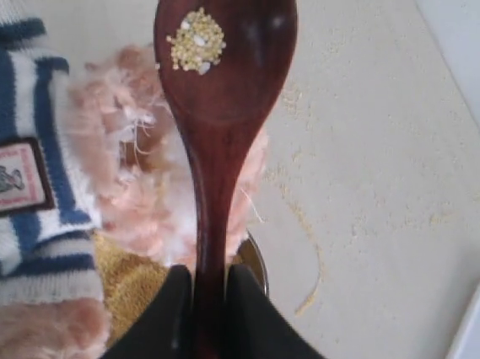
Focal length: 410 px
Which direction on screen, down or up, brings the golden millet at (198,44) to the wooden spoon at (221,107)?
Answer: Down.
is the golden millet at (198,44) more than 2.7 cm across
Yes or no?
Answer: No.
